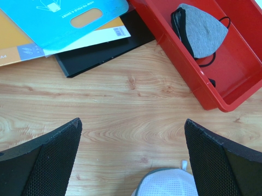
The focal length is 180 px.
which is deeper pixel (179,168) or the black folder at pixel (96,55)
the black folder at pixel (96,55)

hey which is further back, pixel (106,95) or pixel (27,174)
pixel (106,95)

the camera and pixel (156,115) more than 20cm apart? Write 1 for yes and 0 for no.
1

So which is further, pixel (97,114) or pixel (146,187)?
pixel (97,114)

